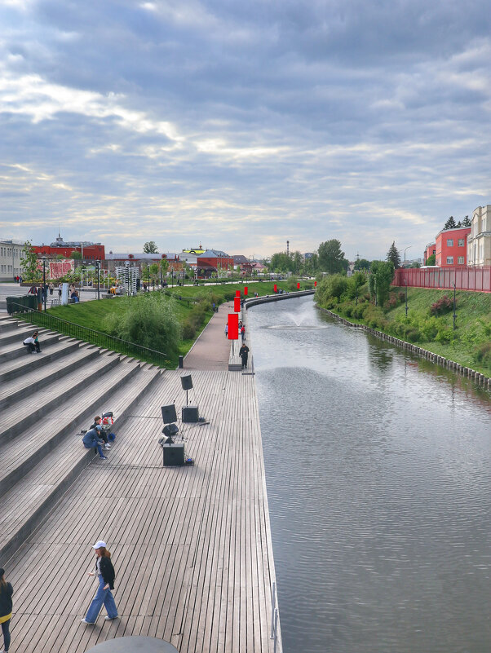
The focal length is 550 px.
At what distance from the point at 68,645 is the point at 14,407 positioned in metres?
11.7

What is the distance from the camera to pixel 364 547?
14305 mm

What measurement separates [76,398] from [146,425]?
127 inches

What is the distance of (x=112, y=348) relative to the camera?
34.8 meters

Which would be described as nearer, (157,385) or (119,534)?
(119,534)

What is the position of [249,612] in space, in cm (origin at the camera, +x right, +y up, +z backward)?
(8, -534, -1034)

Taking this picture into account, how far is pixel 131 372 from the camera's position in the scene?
30172mm

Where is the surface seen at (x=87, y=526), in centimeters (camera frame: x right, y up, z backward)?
(-387, -490, -1360)

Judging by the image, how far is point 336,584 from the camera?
41.7ft

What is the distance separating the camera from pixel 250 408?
25547mm

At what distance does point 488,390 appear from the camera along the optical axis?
32.2m

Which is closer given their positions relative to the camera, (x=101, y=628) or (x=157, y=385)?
(x=101, y=628)

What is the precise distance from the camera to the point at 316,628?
11297mm

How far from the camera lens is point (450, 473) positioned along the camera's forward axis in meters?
19.1

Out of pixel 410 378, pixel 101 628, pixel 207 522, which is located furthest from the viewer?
pixel 410 378

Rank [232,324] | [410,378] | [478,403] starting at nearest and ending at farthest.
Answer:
[478,403]
[410,378]
[232,324]

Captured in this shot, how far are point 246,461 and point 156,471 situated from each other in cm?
299

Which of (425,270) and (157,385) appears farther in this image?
(425,270)

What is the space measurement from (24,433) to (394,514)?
1181 cm

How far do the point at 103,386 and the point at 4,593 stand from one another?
16.5m

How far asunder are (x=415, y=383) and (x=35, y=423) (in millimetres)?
23478

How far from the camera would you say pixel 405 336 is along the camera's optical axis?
2090 inches

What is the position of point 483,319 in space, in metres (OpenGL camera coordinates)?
(19.67, 0.61, -45.88)
